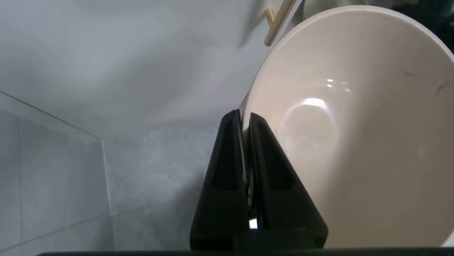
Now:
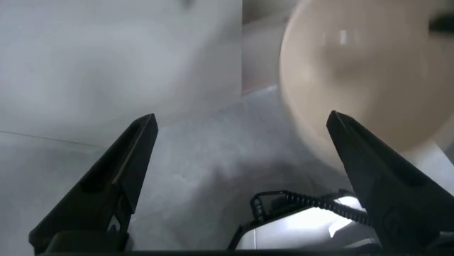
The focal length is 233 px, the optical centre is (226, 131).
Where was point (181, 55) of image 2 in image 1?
[212, 76]
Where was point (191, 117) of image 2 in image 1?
[185, 124]
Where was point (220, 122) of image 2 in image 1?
[210, 132]
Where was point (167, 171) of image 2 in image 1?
[154, 170]
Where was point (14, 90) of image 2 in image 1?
[81, 82]
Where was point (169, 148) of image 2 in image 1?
[159, 149]
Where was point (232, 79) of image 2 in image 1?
[235, 98]
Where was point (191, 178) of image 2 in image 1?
[177, 179]
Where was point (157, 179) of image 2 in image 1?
[143, 177]
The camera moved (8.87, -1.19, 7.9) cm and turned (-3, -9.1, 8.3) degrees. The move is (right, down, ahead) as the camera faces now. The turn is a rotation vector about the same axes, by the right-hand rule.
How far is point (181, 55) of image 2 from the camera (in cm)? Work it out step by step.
Match in image 1: (212, 76)
Lens distortion: small
With the camera's turn undone = (212, 76) rotated by (3, 9.1, -8.3) degrees = (240, 63)
Parallax in x = 240 - 181 = 59 px
Pixels from centre = 240 - 226 = 14 px
Depth = (focal length * move right - pixels from centre * move ahead) / parallax = (233 * 8.87 - 14 * 7.9) / 59 = (2066.71 - 110.6) / 59 = 1956.11 / 59 = 33.2 cm
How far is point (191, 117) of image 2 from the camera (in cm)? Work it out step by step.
Match in image 1: (185, 124)
Lens distortion: small
With the camera's turn undone = (185, 124) rotated by (3, 9.1, -8.3) degrees = (221, 115)
Parallax in x = 221 - 191 = 30 px
Pixels from centre = 221 - 226 = -5 px
Depth = (focal length * move right - pixels from centre * move ahead) / parallax = (233 * 8.87 - (-5) * 7.9) / 30 = (2066.71 - (-39.5)) / 30 = 2106.21 / 30 = 70.2 cm
